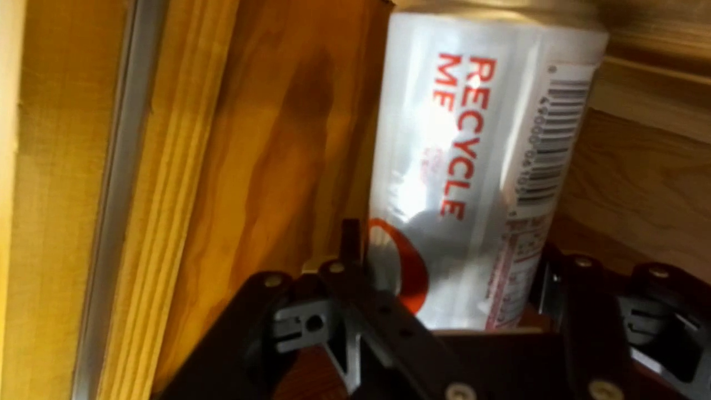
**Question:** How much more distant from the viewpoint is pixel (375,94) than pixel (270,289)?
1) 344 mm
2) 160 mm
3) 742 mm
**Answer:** 2

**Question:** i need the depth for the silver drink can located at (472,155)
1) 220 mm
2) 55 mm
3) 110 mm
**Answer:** 3

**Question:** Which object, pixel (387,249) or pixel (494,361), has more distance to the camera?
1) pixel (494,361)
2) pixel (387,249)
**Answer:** 2

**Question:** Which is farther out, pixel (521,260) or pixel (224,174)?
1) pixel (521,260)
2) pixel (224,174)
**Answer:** 2

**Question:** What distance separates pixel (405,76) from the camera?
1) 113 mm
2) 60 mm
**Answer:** 1

